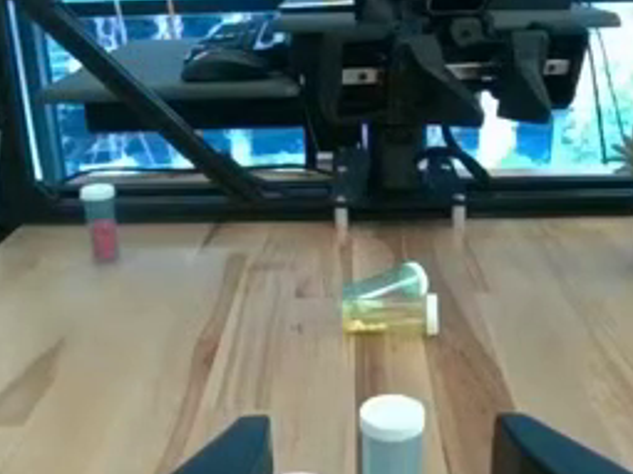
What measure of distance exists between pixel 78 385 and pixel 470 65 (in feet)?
1.070

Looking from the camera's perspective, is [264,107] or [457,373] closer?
[457,373]

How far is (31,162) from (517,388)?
0.512 meters

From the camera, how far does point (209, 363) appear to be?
1.638 ft

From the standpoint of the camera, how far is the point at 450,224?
0.747 metres

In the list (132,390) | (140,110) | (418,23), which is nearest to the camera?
(132,390)

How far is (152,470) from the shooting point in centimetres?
39.4

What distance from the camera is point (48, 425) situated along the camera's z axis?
0.436 meters

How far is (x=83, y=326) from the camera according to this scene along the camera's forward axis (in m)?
0.555

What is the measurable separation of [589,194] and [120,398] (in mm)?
494

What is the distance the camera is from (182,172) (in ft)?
2.705

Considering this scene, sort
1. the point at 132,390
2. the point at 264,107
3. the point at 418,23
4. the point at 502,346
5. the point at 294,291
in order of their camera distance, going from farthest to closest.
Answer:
the point at 264,107
the point at 294,291
the point at 418,23
the point at 502,346
the point at 132,390

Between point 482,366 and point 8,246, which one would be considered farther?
point 8,246

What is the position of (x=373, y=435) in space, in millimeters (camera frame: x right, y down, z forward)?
(23, 81, 321)

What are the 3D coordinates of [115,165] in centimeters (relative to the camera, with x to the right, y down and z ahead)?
(-21.9, -7.7, 88.7)

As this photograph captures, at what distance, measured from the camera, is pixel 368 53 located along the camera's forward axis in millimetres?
515

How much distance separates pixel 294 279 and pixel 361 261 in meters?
0.064

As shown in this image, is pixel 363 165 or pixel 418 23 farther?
pixel 363 165

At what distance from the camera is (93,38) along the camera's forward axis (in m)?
0.724

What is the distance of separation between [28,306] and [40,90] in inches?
10.59

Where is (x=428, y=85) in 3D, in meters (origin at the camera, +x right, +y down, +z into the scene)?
(0.070, -0.094, 0.516)

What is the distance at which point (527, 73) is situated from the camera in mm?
532

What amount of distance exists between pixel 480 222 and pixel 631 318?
0.227m
